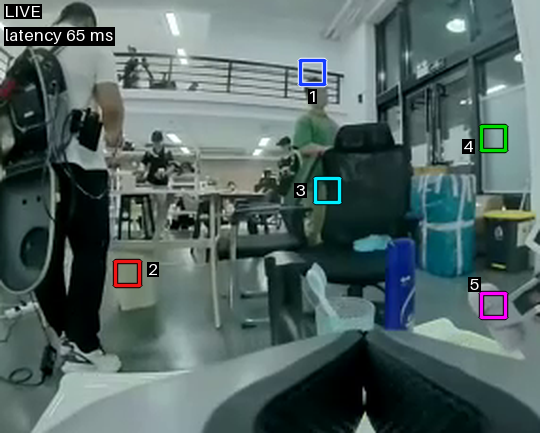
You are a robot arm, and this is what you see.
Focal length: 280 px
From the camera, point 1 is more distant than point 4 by 3.0 metres.
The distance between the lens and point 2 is 1.8 metres.
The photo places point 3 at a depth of 1.5 metres.
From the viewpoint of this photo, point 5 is 0.3 metres away.
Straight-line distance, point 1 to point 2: 5.3 metres.
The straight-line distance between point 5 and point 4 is 3.3 metres.
